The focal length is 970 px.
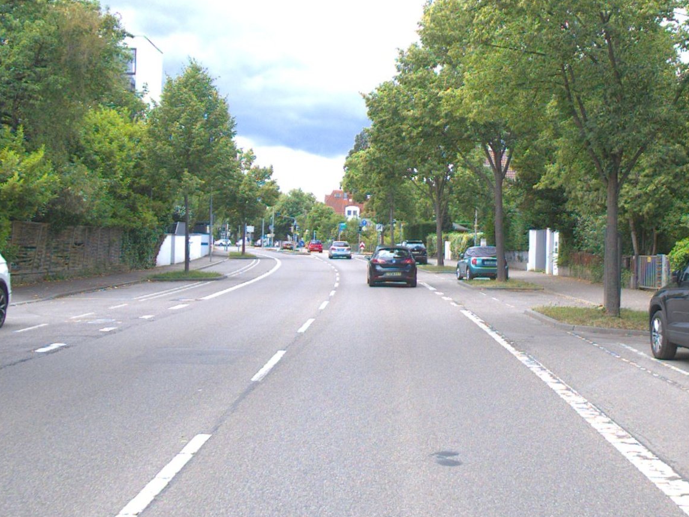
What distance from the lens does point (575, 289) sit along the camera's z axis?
32.3 meters

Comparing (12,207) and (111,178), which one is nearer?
(12,207)

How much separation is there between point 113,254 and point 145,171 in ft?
13.0

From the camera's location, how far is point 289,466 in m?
6.83

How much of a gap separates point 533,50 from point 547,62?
160 centimetres

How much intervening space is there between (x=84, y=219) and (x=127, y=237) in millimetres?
8748

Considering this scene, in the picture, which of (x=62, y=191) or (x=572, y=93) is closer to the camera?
(x=572, y=93)

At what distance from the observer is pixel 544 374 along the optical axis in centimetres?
1154

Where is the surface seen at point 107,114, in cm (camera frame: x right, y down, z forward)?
(-921, -534, 3845)

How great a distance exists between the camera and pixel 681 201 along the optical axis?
30.4 m

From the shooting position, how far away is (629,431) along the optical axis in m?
8.05

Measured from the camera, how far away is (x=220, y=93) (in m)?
40.6

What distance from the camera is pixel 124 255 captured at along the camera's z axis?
136ft

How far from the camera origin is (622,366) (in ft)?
40.6

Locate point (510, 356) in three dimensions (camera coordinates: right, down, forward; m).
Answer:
(2.29, 1.30, 13.32)

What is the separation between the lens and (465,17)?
17.3 meters

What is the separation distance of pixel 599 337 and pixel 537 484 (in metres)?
10.3

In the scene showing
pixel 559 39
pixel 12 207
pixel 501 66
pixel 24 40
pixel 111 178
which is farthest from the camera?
pixel 111 178

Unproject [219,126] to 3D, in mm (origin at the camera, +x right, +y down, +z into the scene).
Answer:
(-5118, -5167, 40194)

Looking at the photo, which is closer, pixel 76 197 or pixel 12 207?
pixel 12 207

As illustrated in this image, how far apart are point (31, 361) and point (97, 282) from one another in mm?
21097

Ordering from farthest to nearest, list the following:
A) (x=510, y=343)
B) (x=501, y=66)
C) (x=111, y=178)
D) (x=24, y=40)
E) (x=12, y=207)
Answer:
1. (x=111, y=178)
2. (x=24, y=40)
3. (x=12, y=207)
4. (x=501, y=66)
5. (x=510, y=343)

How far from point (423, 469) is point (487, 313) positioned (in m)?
15.2
